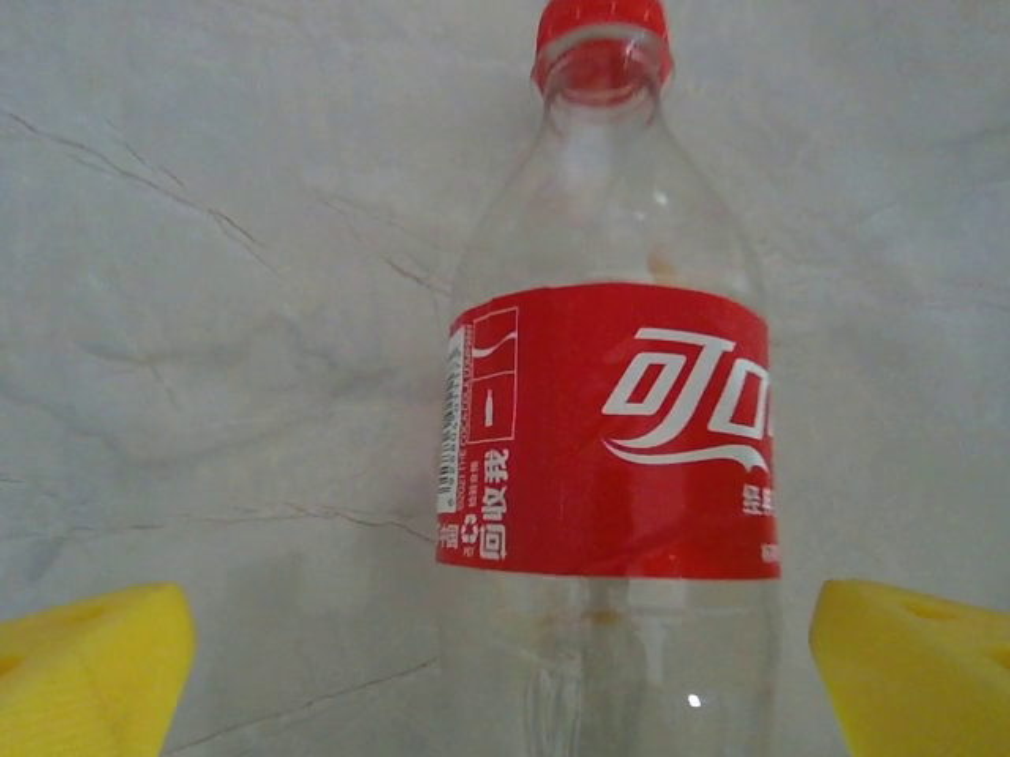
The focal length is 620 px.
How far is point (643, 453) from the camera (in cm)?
9.2
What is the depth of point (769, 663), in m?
0.146
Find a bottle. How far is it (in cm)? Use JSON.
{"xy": [608, 571], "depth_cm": 9.0}
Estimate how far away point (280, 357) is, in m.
0.151
